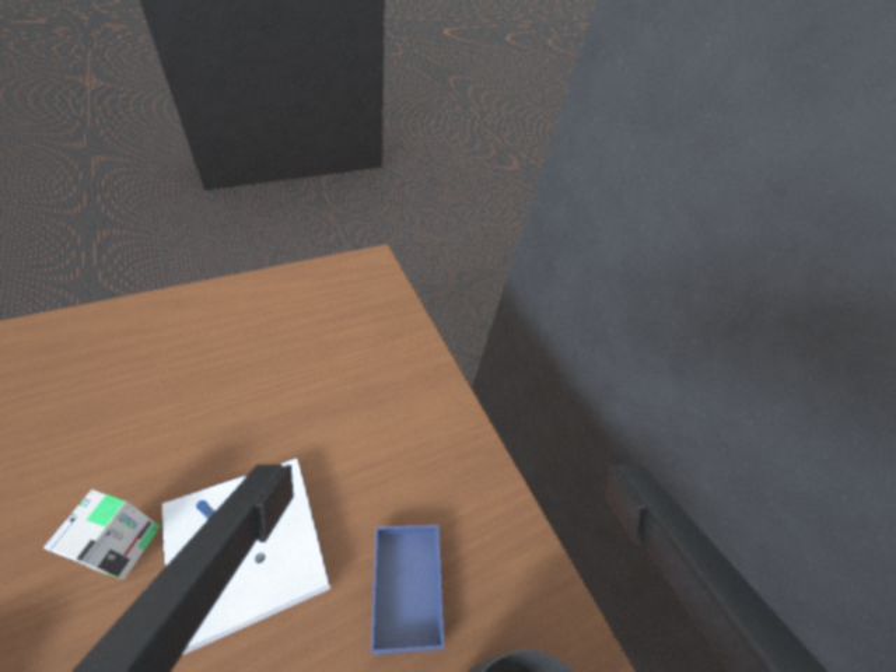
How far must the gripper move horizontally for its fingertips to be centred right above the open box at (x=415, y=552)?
Approx. 0.009 meters
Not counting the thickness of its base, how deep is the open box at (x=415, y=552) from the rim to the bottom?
Approx. 0.017 meters
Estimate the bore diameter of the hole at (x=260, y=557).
Approx. 0.009 meters
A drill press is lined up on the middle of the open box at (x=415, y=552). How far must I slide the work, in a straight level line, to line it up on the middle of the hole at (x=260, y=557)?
Approx. 0.119 meters
